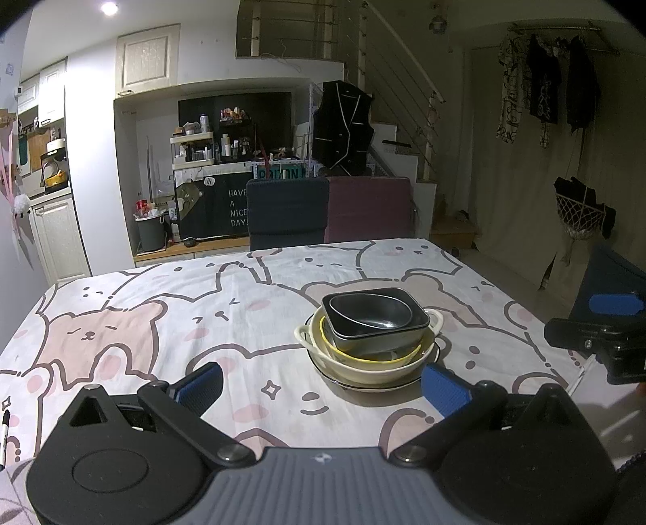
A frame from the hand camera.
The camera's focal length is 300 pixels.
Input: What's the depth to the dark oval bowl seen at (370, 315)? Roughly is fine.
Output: It's roughly 43 cm from the lens.
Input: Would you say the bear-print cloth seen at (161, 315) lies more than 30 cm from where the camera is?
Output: Yes.
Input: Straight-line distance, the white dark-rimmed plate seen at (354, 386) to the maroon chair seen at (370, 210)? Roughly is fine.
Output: approx 200 cm
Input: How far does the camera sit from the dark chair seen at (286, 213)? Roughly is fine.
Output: Roughly 138 cm from the viewpoint.
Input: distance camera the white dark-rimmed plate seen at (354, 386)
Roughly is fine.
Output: The camera is 36 cm from the white dark-rimmed plate seen at (354, 386).
